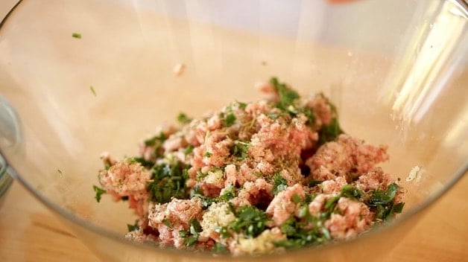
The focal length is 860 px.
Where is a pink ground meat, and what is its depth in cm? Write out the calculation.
Location: (251, 178)
Edges: (103, 189), (387, 158)
Apparent size = √((387 - 103)² + (189 - 158)²) = 286 px
True size ≈ 13.5 cm
Depth = focal length · true size / apparent size = 860 · 13.5 / 286 = 40.6 cm
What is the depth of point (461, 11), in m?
0.405
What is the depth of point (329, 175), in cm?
40.9
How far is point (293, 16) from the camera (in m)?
0.513
